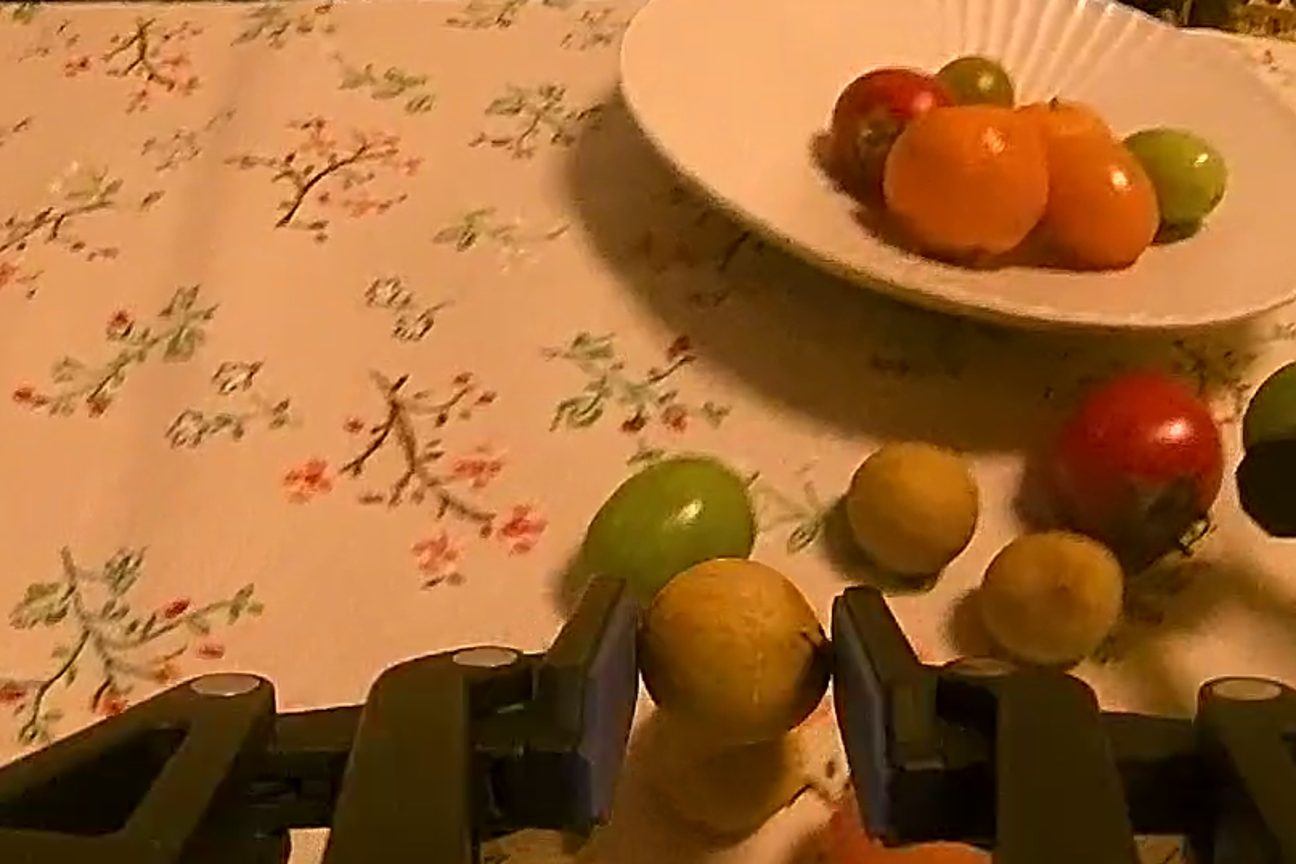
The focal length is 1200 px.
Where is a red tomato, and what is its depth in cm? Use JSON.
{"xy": [1137, 456], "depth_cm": 23.5}
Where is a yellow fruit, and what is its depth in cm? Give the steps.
Location: (914, 500)
Edge pixels: (845, 510), (978, 510)
Span in pixels = 978 - 845 = 133 px
Physical span ≈ 2.7 cm
Depth = focal length · physical span / span in pixels = 1200 · 2.7 / 133 = 24.4 cm
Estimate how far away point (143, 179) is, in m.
0.312
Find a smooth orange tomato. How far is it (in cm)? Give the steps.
Location: (969, 188)
Edge pixels: (884, 183), (1047, 183)
Span in pixels = 1047 - 884 = 163 px
Physical span ≈ 4.2 cm
Depth = focal length · physical span / span in pixels = 1200 · 4.2 / 163 = 30.9 cm
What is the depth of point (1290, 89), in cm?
46.8
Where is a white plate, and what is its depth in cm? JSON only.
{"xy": [736, 65], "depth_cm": 35.6}
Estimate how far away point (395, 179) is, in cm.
32.9
